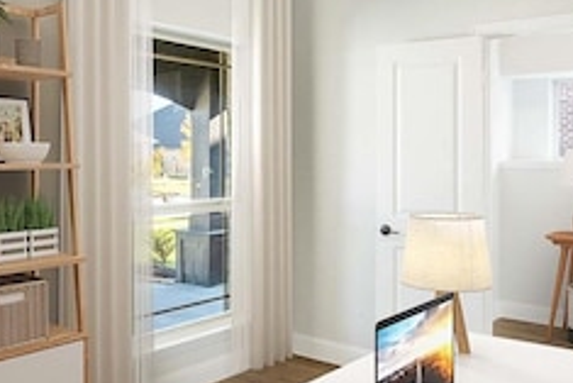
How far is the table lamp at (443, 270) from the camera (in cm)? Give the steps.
Edge pixels: (461, 213), (461, 354)
True span ≈ 38.5 cm
Span in the image = 354 - 213 = 141 px
Focal length ≈ 680 px
Depth = focal length * true span / span in the image = 680 * 38.5 / 141 = 185.7 cm
